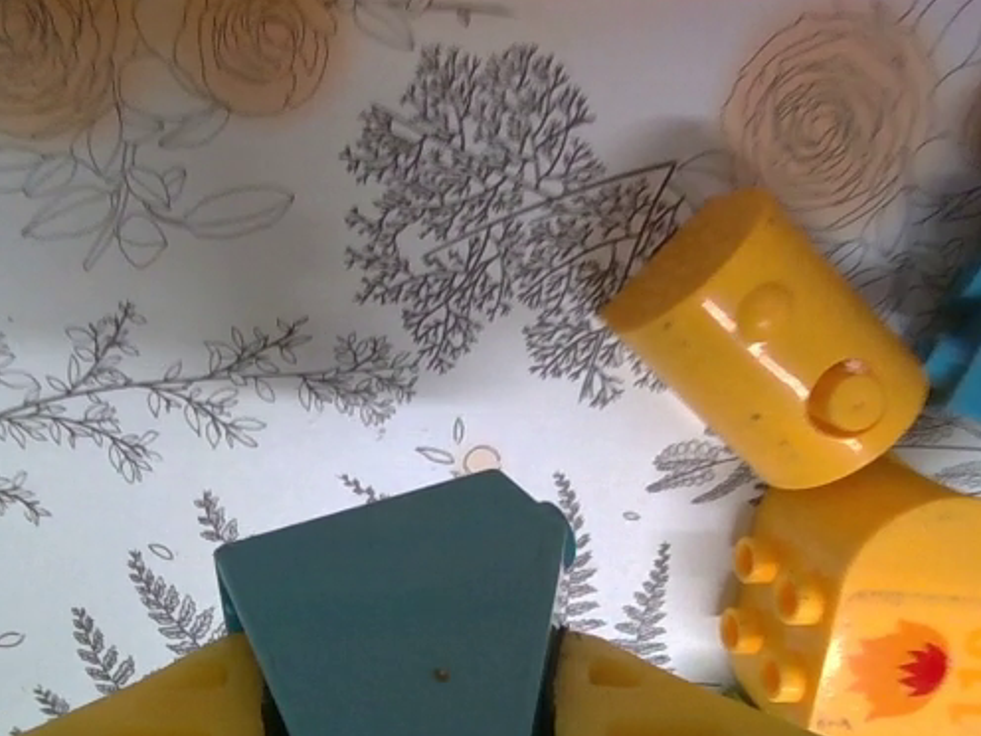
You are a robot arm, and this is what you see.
Shifting the blue brick at pixel (398, 653) which way, right or left in the camera view, would widen the horizontal gap between it and the yellow cylinder at pixel (764, 339)?
=> left
If the camera's view of one object were obstructed by the other after lining them up, which would be getting obstructed, the blue brick at pixel (398, 653) or the orange brick at pixel (885, 653)?
=> the orange brick
First claim: the blue brick at pixel (398, 653) is not nearer the camera than the orange brick at pixel (885, 653). Second claim: the orange brick at pixel (885, 653) is not nearer the camera than the blue brick at pixel (398, 653). Which is mistaken, the first claim or the second claim?
=> the first claim
Listing them left to right as the camera sees them, which should I name first, the blue brick at pixel (398, 653) or the yellow cylinder at pixel (764, 339)?
=> the blue brick
